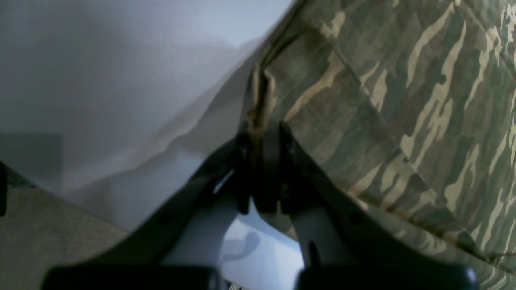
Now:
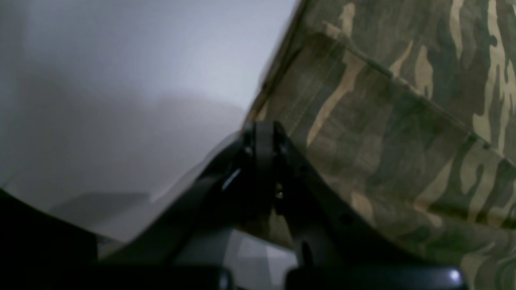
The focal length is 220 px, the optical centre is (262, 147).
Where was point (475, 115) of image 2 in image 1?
[404, 135]
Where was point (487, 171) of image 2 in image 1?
[401, 178]
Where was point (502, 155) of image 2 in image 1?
[415, 170]
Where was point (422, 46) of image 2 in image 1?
[384, 69]
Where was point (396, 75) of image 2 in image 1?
[362, 85]
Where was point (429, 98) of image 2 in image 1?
[378, 112]
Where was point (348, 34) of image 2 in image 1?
[335, 38]
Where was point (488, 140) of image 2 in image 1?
[408, 156]
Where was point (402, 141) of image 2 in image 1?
[352, 141]
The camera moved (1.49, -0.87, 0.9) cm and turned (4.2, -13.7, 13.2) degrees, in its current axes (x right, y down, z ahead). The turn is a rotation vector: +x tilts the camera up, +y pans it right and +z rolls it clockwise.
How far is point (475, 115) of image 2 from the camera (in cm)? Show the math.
Same point in image 1: (404, 135)
Lens distortion: small
With the camera's turn undone = (404, 135) rotated by (-4.2, 13.7, -13.2) degrees = (485, 105)
Parallax in x = 485 - 475 = 10 px
Pixels from centre = 485 - 262 = 223 px
Depth = (focal length * move right - pixels from centre * move ahead) / parallax = (220 * 1.49 - 223 * 0.9) / 10 = (327.8 - 200.7) / 10 = 127.1 / 10 = 12.7 cm
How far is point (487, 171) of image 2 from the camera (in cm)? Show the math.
Same point in image 1: (401, 178)
Lens distortion: small
With the camera's turn undone = (401, 178) rotated by (-4.2, 13.7, -13.2) degrees = (498, 156)
Parallax in y = 156 - 171 = -15 px
Pixels from centre = 156 - 147 = 9 px
Depth = (focal length * move down - pixels from centre * move ahead) / parallax = (220 * (-0.87) - 9 * 0.9) / (-15) = (-191.4 - 8.1) / (-15) = -199.5 / (-15) = 13.3 cm
